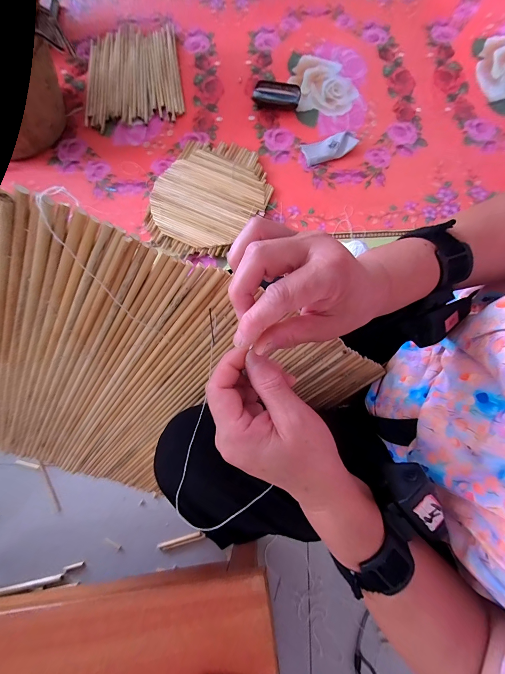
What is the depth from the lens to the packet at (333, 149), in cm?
89.8
